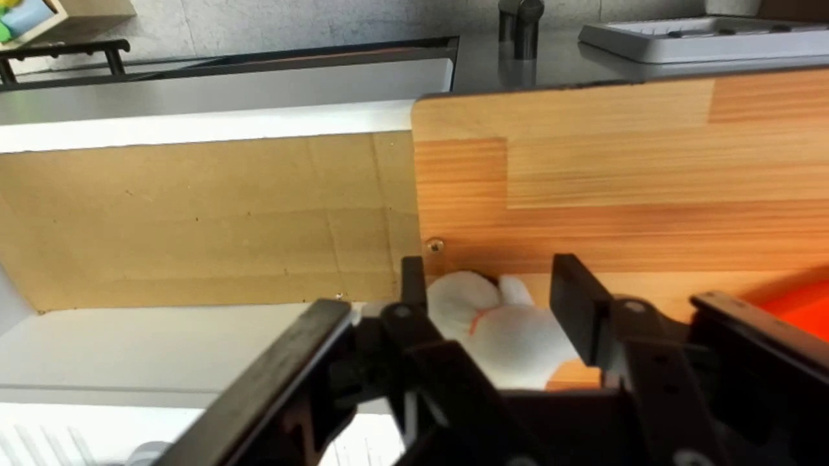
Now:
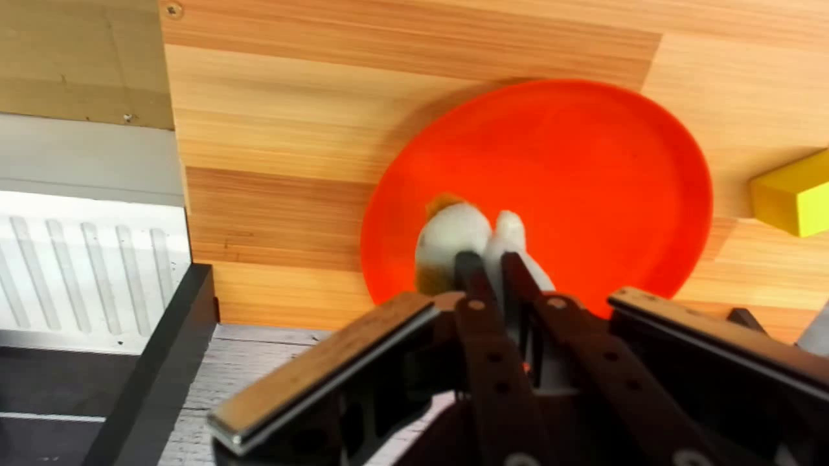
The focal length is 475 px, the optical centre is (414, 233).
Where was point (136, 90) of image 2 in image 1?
[348, 273]
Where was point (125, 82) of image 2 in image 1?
[339, 267]
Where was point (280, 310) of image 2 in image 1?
out of view
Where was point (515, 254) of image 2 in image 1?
out of view
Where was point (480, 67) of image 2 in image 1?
[785, 257]
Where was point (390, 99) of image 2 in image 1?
[668, 299]
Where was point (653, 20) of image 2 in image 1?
out of view
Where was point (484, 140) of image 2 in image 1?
hidden
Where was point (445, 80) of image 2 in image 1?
[738, 274]
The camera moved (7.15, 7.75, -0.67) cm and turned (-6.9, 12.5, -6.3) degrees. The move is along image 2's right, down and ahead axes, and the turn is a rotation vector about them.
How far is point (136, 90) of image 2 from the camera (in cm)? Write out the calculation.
Same point in image 1: (348, 273)
Lens distortion: small
With the camera's turn undone = (348, 273) rotated by (6.9, -12.5, 6.3) degrees = (237, 202)
Parallax in y = 202 - 90 = 112 px
Pixels from centre = 202 - 233 = -31 px
Depth = (focal length * move down - pixels from centre * move ahead) / parallax = (475 * 7.75 - (-31) * (-0.67)) / 112 = (3681.25 - 20.77) / 112 = 3660.48 / 112 = 32.7 cm
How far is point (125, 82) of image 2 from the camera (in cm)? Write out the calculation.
Same point in image 1: (339, 267)
Lens distortion: small
With the camera's turn undone = (339, 267) rotated by (6.9, -12.5, 6.3) degrees = (227, 195)
Parallax in y = 195 - 82 = 113 px
Pixels from centre = 195 - 233 = -38 px
Depth = (focal length * move down - pixels from centre * move ahead) / parallax = (475 * 7.75 - (-38) * (-0.67)) / 113 = (3681.25 - 25.46) / 113 = 3655.79 / 113 = 32.4 cm
